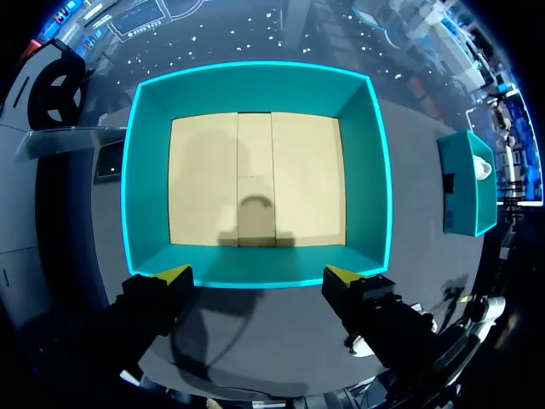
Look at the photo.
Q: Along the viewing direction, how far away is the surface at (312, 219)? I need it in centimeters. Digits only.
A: 33.4
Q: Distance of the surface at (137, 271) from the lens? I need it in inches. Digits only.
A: 7.7
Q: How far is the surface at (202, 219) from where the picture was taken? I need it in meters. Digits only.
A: 0.327
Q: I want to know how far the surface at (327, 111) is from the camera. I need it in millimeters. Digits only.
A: 311
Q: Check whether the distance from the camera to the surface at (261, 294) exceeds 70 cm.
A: no
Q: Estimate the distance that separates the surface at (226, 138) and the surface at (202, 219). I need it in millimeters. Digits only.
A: 162
